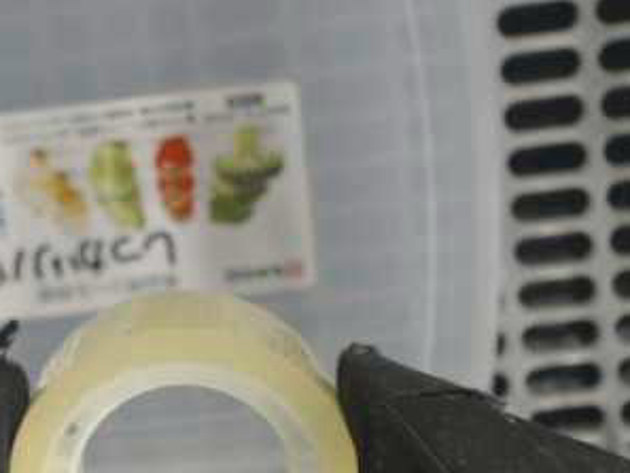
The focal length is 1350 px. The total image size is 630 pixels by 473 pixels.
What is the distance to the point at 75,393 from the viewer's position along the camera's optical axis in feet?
0.50

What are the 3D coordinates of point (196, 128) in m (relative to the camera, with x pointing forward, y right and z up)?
(0.343, -0.030, 0.027)

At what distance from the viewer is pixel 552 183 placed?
0.43 m

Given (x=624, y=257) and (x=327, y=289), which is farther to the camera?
(x=624, y=257)

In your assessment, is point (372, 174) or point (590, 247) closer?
point (372, 174)

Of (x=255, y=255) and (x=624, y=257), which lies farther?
(x=624, y=257)

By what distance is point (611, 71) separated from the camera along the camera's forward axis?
428 millimetres

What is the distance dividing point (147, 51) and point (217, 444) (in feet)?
0.35

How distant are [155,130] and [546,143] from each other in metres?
0.14

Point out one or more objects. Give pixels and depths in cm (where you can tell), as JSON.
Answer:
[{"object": "big clear rectangular food container", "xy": [66, 18]}, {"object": "slotted basket walls", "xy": [614, 147], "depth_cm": 43.2}]

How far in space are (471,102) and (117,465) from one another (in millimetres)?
133

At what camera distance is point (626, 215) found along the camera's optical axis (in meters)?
0.43

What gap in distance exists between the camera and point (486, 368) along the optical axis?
0.36m

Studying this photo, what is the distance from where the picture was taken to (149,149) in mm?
343

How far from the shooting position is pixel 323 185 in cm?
34.8

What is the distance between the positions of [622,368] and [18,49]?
225 millimetres

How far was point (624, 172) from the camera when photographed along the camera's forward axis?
16.90 inches

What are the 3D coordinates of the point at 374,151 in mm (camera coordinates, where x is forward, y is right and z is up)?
(347, 15, 21)
